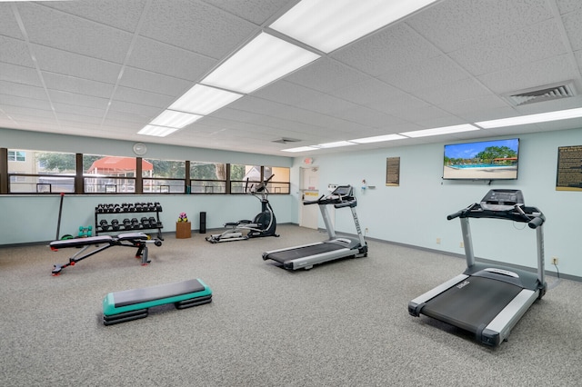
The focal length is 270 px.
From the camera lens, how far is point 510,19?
1.63 metres

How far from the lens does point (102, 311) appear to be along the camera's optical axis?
9.81 ft

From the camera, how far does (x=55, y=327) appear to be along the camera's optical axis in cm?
262

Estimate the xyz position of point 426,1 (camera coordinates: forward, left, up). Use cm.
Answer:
(150, -75, 106)

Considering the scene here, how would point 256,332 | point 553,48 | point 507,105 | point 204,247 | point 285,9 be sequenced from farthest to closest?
1. point 204,247
2. point 507,105
3. point 256,332
4. point 553,48
5. point 285,9

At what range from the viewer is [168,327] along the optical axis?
270 cm

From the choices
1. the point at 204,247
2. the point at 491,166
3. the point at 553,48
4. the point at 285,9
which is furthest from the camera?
the point at 204,247

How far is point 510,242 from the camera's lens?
16.1ft

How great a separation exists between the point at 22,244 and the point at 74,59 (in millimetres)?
5622

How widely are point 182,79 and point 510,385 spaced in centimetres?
377

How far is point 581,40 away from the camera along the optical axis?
1.82 meters

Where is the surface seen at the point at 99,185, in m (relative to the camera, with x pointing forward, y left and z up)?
(6.54, 4.61, 0.19)

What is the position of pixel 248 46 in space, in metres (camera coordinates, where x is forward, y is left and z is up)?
(2.07, 0.32, 1.12)

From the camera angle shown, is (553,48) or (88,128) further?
(88,128)

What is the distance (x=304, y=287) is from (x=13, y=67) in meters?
3.92

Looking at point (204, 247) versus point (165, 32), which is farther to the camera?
point (204, 247)

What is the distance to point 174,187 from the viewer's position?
25.0 feet

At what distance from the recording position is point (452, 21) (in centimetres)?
168

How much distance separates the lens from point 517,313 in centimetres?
275

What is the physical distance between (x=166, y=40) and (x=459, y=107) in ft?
10.9

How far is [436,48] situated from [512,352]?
8.70ft

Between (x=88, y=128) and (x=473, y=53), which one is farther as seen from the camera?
(x=88, y=128)

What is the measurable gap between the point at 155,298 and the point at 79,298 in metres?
1.12
